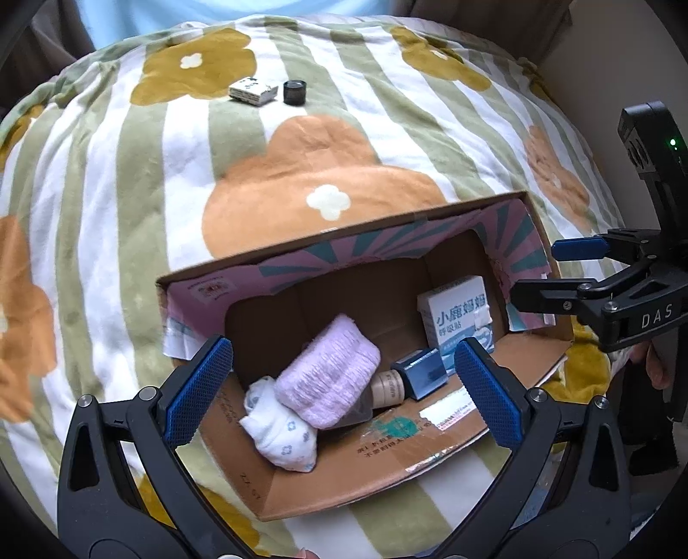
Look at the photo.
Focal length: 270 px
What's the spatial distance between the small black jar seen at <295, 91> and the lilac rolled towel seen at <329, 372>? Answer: 36.0 centimeters.
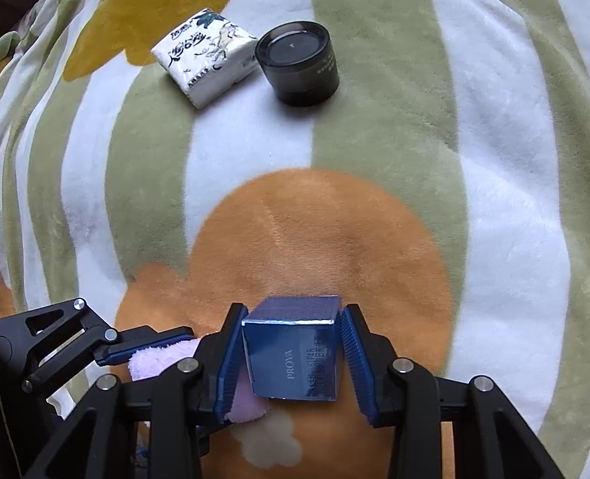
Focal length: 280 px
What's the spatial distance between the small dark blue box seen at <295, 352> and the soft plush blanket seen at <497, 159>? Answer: 13.0 centimeters.
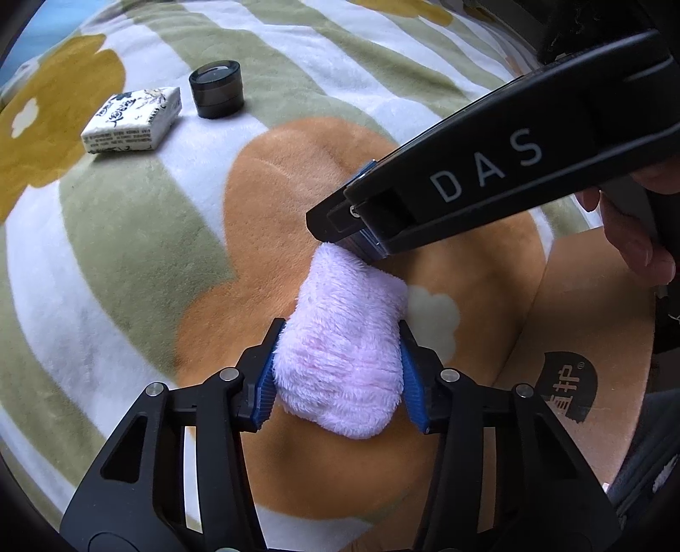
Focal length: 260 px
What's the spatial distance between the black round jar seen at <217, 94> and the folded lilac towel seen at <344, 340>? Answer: 15.8 centimeters.
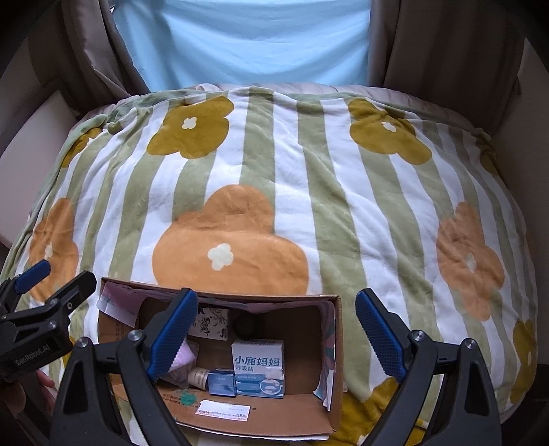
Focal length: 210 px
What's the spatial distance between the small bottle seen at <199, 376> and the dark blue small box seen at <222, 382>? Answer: 3.7 centimeters.
